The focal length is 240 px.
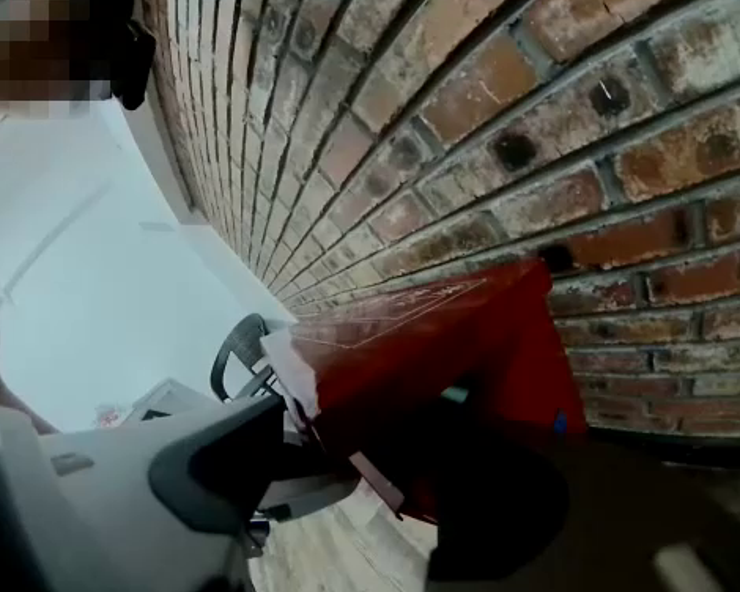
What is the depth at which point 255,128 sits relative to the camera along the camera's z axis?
35.3 cm

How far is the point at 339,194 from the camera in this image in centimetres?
35.7

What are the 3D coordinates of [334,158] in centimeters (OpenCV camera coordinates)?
(-4.9, -19.7, 30.5)

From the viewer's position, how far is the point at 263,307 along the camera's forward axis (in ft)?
4.792

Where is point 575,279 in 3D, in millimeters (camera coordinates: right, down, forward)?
(218, -15, 210)

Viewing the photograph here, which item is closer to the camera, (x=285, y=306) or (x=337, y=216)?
(x=337, y=216)

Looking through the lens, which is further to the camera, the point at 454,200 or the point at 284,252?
the point at 284,252

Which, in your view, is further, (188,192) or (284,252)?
(188,192)

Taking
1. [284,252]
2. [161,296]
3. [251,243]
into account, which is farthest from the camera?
[161,296]

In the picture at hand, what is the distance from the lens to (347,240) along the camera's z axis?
1.448ft

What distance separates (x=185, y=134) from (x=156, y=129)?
0.183m

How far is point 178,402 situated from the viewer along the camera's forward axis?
1.208 metres

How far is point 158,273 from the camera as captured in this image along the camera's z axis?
3.947 feet

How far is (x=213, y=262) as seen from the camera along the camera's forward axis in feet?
4.401

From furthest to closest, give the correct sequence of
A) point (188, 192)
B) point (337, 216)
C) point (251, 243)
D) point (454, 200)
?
point (188, 192) → point (251, 243) → point (337, 216) → point (454, 200)

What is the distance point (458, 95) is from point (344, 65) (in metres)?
0.131

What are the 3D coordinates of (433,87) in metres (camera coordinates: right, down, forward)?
(0.060, -0.184, 0.166)

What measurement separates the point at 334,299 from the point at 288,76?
1.935 ft

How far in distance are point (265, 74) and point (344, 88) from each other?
156 millimetres

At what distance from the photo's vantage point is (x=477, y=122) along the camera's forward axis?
0.169 meters

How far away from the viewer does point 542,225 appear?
199 millimetres

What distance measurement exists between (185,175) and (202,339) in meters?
0.988

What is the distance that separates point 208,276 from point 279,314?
20.86 inches
